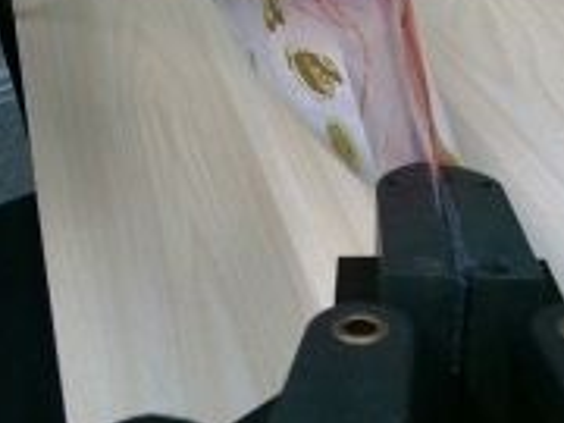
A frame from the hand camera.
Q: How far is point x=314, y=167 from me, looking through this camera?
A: 13 in
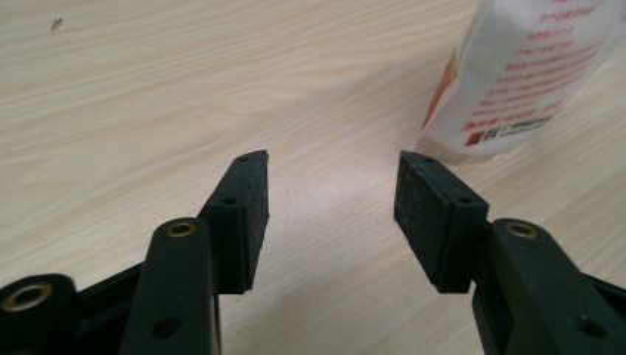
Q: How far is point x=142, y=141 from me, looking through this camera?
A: 7 in
